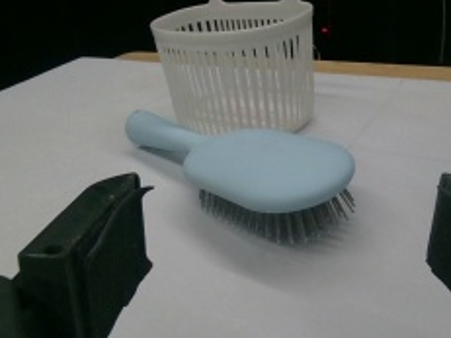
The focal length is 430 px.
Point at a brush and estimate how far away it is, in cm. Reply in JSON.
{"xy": [270, 174], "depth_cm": 22.3}
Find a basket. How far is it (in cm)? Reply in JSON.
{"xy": [235, 47], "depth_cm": 29.9}
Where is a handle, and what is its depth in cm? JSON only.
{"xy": [151, 131], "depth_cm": 34.0}
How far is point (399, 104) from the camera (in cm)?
37.8
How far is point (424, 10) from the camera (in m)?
1.487
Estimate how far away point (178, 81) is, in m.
0.344
